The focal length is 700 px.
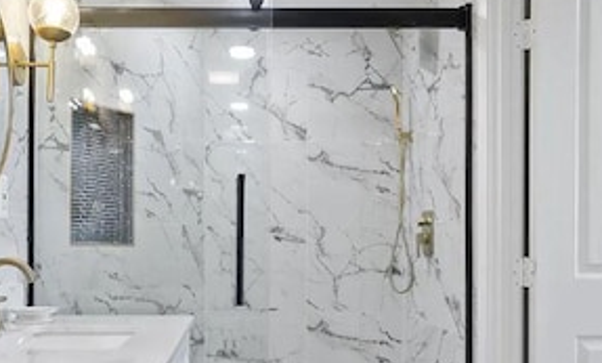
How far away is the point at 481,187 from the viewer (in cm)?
238

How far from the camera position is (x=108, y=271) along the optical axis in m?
2.52

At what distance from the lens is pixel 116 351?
157 centimetres

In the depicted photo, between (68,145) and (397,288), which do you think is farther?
(397,288)

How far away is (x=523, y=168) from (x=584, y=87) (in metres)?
0.32

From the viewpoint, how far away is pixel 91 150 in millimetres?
2556

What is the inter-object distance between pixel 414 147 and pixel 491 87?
97 cm

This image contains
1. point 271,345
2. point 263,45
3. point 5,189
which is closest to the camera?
point 5,189

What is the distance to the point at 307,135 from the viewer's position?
3.45m

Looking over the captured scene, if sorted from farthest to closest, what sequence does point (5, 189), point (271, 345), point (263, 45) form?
point (271, 345) → point (263, 45) → point (5, 189)

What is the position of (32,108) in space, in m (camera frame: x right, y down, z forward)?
(-0.99, -0.27, 2.56)

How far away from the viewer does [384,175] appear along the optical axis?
11.3 feet

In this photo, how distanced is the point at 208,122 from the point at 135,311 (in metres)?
0.75

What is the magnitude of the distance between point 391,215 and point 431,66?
772 millimetres

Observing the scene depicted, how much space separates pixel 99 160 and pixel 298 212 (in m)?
1.15

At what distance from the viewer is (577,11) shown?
2.33 meters

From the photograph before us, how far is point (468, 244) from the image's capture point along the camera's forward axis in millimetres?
2504

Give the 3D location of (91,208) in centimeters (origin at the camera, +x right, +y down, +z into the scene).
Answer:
(-77, 10, 253)

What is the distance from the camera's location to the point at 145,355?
1508mm

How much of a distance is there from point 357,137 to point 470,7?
1.02 meters

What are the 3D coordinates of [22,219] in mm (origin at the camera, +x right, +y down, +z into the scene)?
(-999, 136, 2451)

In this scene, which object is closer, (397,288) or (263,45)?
(263,45)
